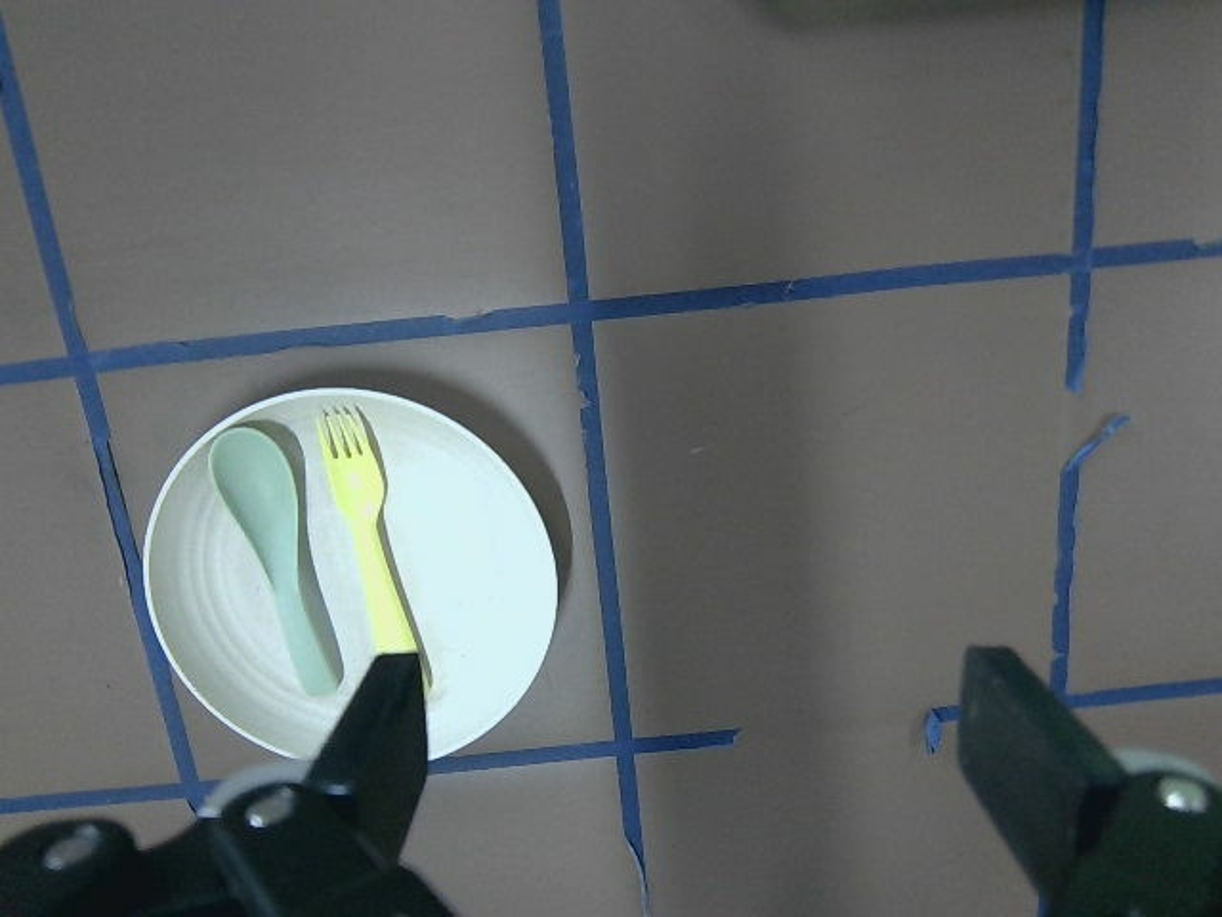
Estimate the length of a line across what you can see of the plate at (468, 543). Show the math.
Real size ≈ 20.2 cm
Opposite edges: (146, 573), (556, 573)
Size in pixels = 556 - 146 = 410 px
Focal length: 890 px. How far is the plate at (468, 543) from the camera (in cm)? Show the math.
Distance = focal length × real size / size in pixels = 890 × 20.2 / 410 = 43.8 cm
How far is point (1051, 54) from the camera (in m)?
0.40
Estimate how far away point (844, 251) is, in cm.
41.9
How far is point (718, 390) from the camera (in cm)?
43.6
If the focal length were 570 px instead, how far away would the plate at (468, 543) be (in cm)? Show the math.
Distance = focal length × real size / size in pixels = 570 × 20.2 / 410 = 28.1 cm
